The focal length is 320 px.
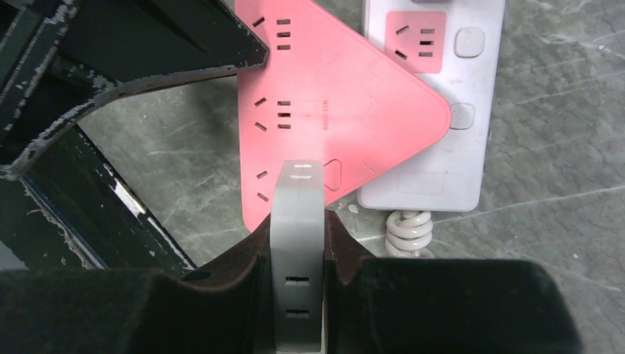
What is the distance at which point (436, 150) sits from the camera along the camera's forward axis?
197mm

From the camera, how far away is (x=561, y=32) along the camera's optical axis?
20.5 cm

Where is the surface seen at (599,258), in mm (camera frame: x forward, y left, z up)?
(239, -213, -63)

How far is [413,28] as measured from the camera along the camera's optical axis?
18.2 cm

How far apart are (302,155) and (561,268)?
0.222 metres

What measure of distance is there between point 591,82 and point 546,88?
0.094 feet

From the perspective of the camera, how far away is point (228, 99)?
22.9 cm

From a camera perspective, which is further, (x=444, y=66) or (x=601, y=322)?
(x=601, y=322)

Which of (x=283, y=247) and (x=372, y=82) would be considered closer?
(x=283, y=247)

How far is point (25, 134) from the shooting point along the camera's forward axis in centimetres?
10.0

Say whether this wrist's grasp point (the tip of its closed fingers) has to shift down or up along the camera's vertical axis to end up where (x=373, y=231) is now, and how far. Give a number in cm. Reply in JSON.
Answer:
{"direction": "down", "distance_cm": 2.4}

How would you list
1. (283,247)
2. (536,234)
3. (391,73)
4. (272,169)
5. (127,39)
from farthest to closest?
(536,234) → (272,169) → (391,73) → (127,39) → (283,247)

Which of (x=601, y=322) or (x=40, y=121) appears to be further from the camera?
(x=601, y=322)

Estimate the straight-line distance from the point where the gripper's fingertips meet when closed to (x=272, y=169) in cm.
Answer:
4.6

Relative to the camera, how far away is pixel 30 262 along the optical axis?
26.5 cm

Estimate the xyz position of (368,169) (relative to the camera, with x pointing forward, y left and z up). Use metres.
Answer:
(0.172, -0.027, 0.003)

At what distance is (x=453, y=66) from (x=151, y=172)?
225mm

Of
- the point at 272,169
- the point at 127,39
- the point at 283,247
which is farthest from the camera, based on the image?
the point at 272,169

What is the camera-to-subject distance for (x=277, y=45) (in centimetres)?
16.8

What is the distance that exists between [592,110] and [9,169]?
307 mm

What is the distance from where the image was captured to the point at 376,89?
6.38 inches

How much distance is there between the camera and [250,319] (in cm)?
7.9

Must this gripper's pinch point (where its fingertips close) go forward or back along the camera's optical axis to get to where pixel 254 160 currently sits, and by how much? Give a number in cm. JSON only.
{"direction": "forward", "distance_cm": 3.6}

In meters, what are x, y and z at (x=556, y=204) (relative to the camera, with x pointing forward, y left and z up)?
(0.232, -0.174, -0.021)

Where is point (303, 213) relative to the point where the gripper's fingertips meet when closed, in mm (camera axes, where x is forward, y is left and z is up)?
(-54, -1, 7)

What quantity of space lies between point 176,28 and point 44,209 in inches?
8.63

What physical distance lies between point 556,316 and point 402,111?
5.52 inches
